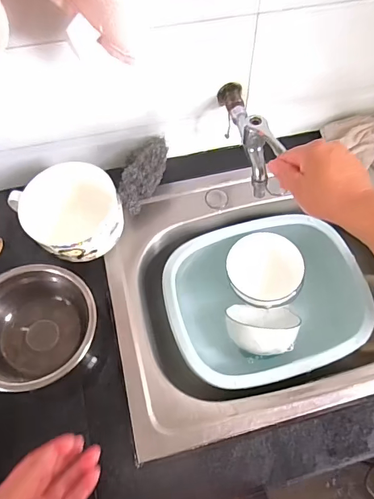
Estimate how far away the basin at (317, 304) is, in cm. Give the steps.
Endpoints: (170, 330), (360, 267)
True span ≈ 32.0 cm
Span in pixels = √((360 - 170)² + (330 - 267)²) = 200 px
Focal length ≈ 410 px
Distance from the camera = focal length × true span / span in pixels = 410 × 32.0 / 200 = 65.6 cm
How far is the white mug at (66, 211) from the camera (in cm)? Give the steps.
Endpoints: (7, 204), (122, 204)
True span ≈ 15.8 cm
Span in pixels = 122 - 7 = 115 px
Distance from the camera = focal length × true span / span in pixels = 410 × 15.8 / 115 = 56.3 cm
